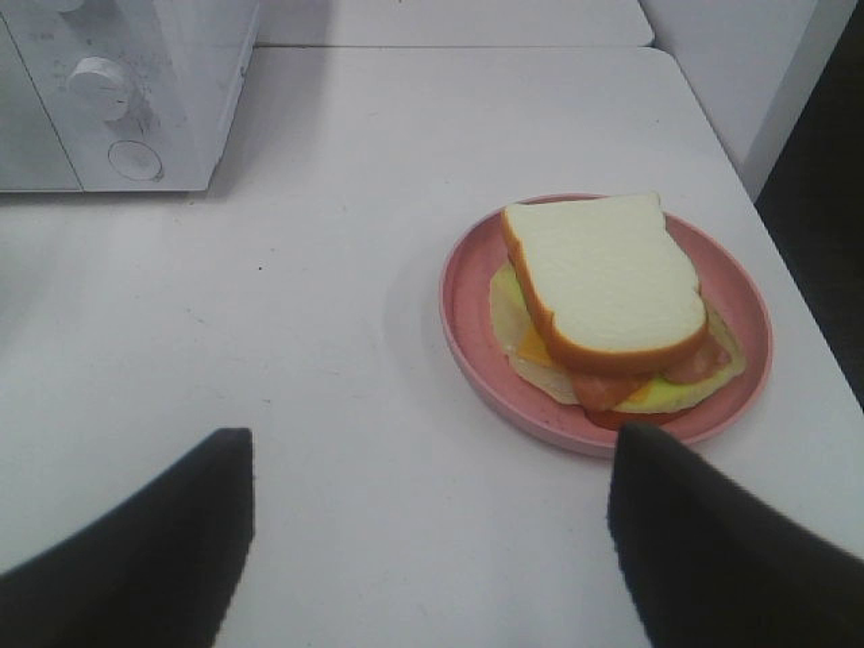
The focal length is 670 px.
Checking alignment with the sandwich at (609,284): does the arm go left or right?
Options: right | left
right
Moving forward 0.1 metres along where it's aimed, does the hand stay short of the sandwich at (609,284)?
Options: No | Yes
Yes
